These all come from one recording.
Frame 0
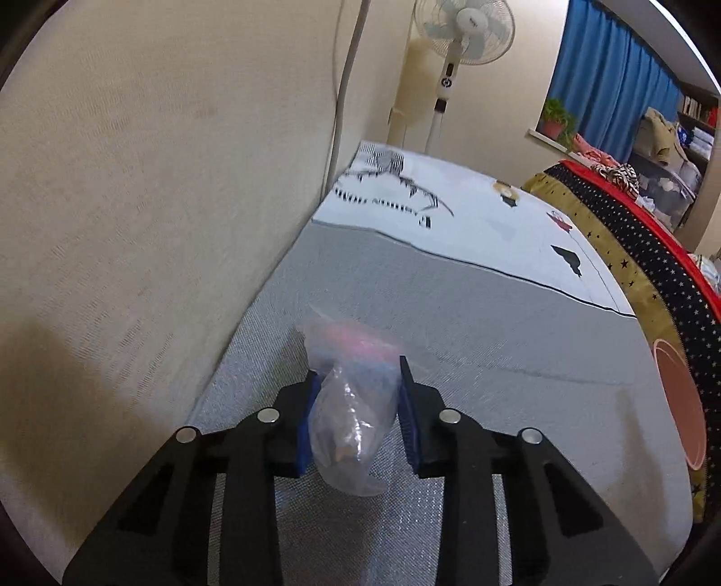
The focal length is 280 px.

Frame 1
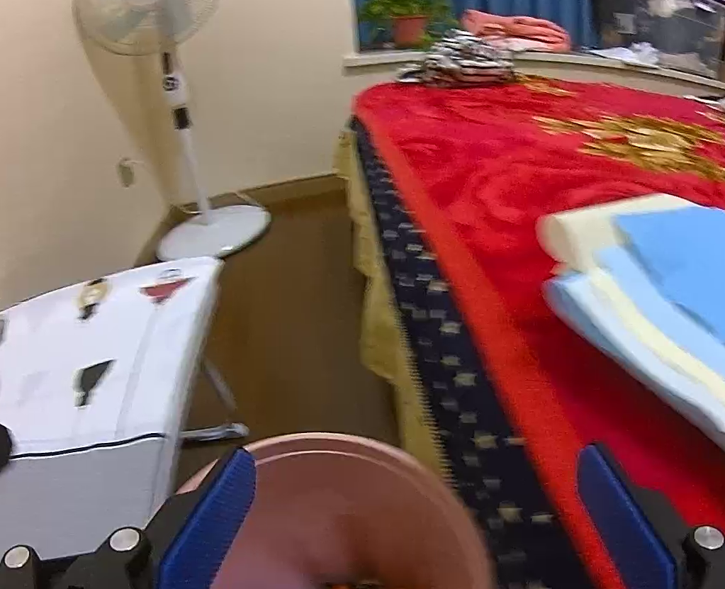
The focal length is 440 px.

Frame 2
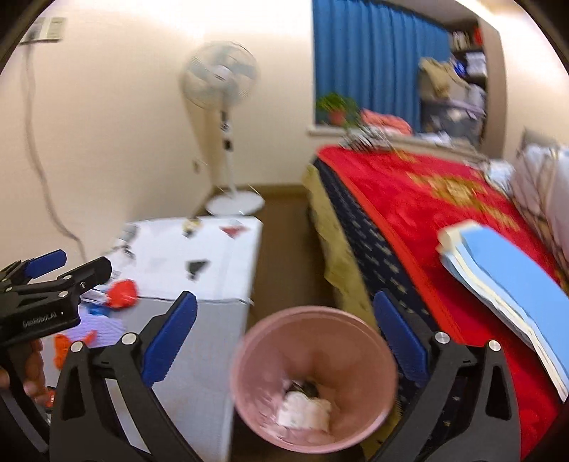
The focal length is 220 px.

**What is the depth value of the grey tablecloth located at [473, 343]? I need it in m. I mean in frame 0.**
0.179 metres.

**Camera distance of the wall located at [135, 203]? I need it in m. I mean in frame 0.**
0.060 metres.

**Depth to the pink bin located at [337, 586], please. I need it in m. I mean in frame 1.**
0.407 metres.

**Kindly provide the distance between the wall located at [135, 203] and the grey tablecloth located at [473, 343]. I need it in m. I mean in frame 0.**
0.198 metres.

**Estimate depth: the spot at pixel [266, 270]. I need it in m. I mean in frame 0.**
0.186 metres.

